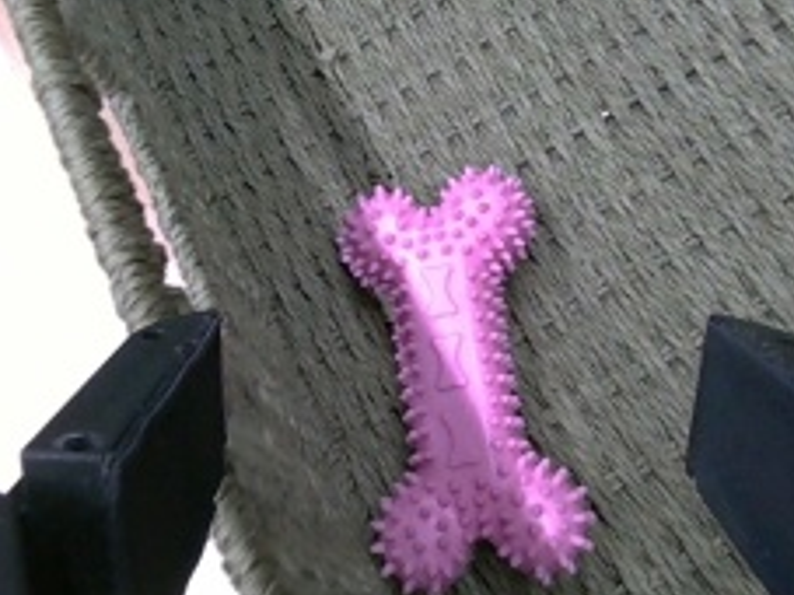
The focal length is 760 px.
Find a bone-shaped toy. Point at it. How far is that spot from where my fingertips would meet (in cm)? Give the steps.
Where the fingertips would meet: at (443, 348), depth ≈ 11.2 cm
Bone-shaped toy: at (459, 386), depth ≈ 20.7 cm
Forward = object depth − fingertip depth = 20.7 − 11.2 = 9.5 cm
Right of the fingertips ≈ 1.2 cm
Down from the fingertips ≈ 1.6 cm
Distance = √(forward² + right² + down²) = √(9.5² + 1.2² + 1.6²) = 9.7 cm
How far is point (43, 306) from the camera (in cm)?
27.7
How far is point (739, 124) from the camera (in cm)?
23.9
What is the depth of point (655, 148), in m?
0.243
